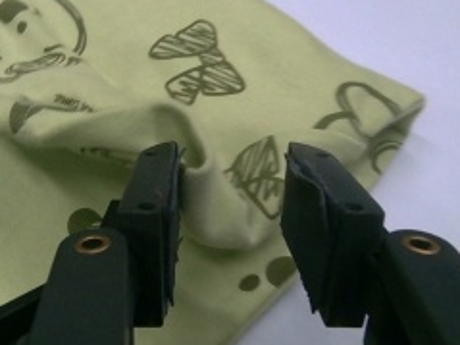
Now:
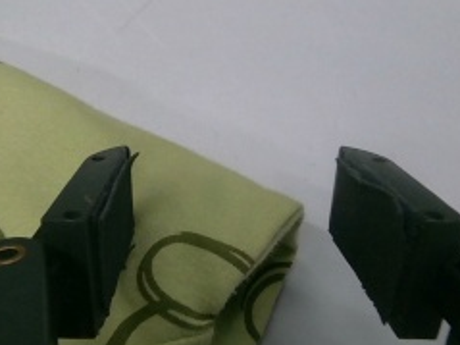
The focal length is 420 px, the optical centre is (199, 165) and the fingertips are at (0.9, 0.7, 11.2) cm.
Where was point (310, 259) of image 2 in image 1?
[427, 135]
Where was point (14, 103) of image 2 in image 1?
out of view
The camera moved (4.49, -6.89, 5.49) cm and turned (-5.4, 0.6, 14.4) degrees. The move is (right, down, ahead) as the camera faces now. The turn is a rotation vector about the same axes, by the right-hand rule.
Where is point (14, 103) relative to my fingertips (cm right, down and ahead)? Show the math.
Same point in image 1: out of view, so can't triangulate
Depth by eye ≈ 12.5 cm
Right of the camera = (x − centre x) × depth / focal length = (14 − 199) × 12.5 / 420 = -5.5 cm
Down from the camera = (y − centre y) × depth / focal length = (103 − 165) × 12.5 / 420 = -1.8 cm
From the fingertips = (right, down, depth) − fingertips = (-5.5, -1.8, 12.5) − (0.9, 0.7, 11.2) = (-6.4, -2.5, 1.3) cm
Is that point where the fingertips would close? no
